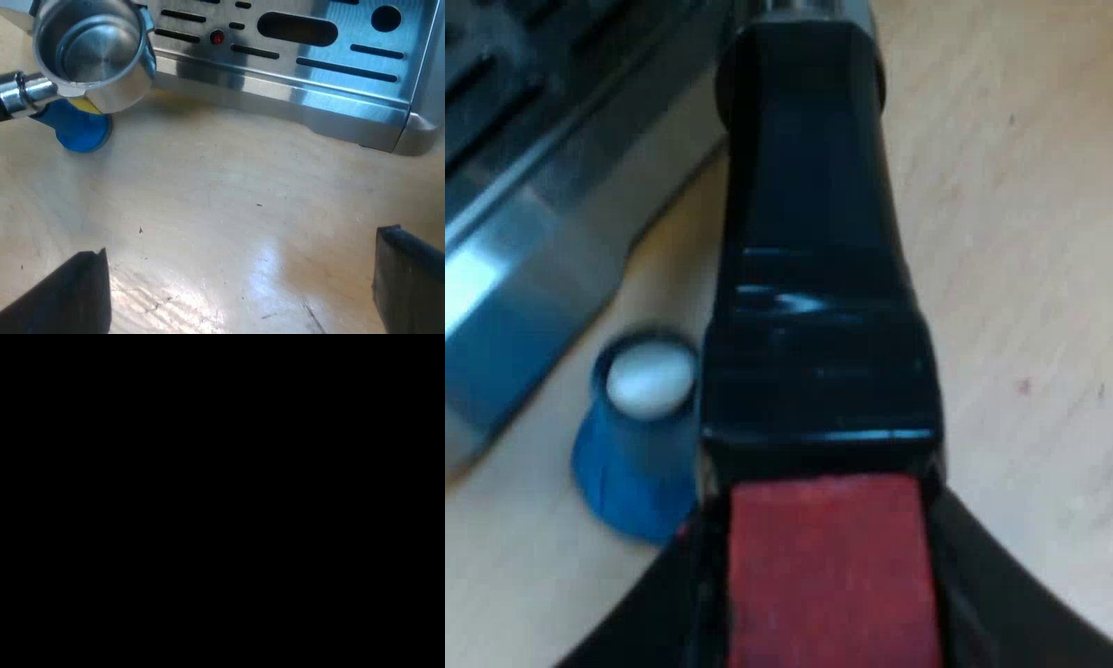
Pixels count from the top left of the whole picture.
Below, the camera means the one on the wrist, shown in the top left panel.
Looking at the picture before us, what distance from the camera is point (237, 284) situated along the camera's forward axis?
0.329 metres

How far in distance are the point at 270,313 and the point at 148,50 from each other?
0.206 m

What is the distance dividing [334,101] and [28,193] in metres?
0.281

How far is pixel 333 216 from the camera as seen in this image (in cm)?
32.0

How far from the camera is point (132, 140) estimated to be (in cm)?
37.0

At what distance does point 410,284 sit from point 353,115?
0.199 metres

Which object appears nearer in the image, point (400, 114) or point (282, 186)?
point (400, 114)

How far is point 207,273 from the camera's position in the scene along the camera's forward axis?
0.336 metres

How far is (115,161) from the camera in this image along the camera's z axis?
14.62 inches

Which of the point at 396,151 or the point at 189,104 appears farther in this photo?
the point at 189,104

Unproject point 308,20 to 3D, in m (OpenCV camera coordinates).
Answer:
(0.055, -0.106, 0.295)

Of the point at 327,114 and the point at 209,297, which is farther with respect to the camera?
the point at 209,297

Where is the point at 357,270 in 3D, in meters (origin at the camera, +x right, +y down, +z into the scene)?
(0.093, 0.070, 0.310)

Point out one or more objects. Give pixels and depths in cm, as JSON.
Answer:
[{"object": "blue tamper", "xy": [82, 131], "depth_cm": 36.0}]

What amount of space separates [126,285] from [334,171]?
0.627ft

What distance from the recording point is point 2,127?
40.5 cm

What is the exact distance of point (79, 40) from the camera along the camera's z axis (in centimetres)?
24.5

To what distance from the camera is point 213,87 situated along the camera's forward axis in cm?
30.5
